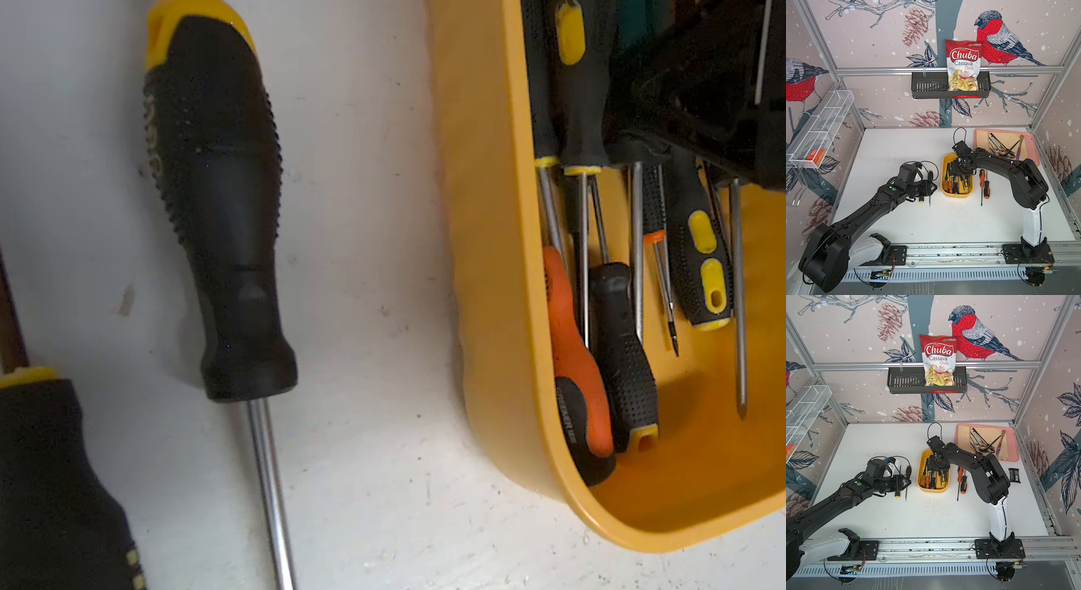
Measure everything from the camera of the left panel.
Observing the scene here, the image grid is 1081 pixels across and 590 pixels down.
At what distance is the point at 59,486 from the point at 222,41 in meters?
0.103

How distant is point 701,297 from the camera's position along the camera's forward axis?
0.231 m

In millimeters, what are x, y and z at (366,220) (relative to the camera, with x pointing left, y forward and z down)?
(6, 200, -22)

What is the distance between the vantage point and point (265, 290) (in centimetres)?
16.5

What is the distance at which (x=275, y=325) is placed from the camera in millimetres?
165

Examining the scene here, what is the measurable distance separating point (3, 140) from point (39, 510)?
0.270 ft

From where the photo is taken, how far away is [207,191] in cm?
15.9

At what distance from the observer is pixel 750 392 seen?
22.4cm

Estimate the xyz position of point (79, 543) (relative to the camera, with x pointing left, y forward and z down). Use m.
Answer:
(0.063, 0.139, 0.050)

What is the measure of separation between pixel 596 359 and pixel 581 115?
0.282 feet

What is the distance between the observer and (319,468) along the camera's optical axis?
183mm

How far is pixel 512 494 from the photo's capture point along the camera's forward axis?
0.206m

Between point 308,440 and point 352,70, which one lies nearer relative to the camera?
point 308,440

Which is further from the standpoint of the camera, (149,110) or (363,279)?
(363,279)

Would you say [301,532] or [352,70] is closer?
[301,532]

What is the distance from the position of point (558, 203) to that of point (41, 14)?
0.159 m

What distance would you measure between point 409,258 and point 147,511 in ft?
0.332

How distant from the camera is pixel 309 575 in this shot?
0.581 feet

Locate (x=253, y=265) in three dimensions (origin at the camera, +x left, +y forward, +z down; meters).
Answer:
(0.033, 0.163, -0.006)

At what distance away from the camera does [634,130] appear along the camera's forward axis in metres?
0.193

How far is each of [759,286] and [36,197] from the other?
24.9 centimetres
